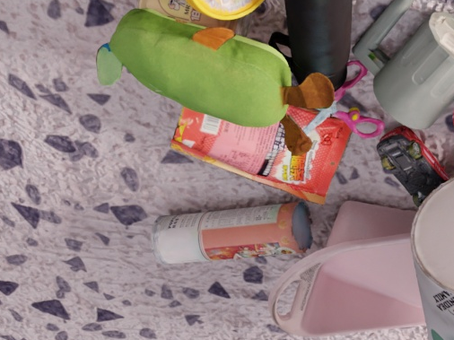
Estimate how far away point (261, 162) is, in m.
0.97
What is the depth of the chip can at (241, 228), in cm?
111.9
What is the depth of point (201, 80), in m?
0.81
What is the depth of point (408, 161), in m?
0.97
